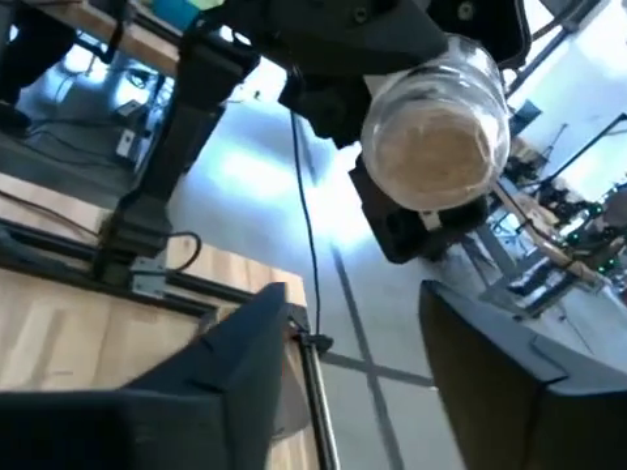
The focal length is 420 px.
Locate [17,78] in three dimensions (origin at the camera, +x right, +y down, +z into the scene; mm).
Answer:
(-1128, -596, 1630)

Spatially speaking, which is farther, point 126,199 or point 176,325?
point 176,325

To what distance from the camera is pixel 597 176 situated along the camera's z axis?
384.5 centimetres

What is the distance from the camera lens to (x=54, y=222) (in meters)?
0.691

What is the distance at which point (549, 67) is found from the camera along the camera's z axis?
13.728 feet

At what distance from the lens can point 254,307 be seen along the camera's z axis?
0.295 ft

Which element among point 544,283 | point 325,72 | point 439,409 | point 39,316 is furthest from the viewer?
point 544,283

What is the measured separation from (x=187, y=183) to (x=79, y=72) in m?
0.767

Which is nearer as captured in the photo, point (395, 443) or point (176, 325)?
point (176, 325)

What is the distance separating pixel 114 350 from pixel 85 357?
3.9 centimetres

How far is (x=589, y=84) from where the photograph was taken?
3993 millimetres

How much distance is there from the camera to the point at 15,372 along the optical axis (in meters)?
0.515

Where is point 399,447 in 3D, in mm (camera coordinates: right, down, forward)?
(405, 1001, 2000)

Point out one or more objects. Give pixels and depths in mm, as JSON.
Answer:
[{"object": "tan lid", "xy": [435, 137], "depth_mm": 107}]

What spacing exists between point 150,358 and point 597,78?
4760mm

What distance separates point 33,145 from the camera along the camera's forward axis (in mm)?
1688

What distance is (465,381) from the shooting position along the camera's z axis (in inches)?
3.16

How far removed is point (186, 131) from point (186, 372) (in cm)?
53.2
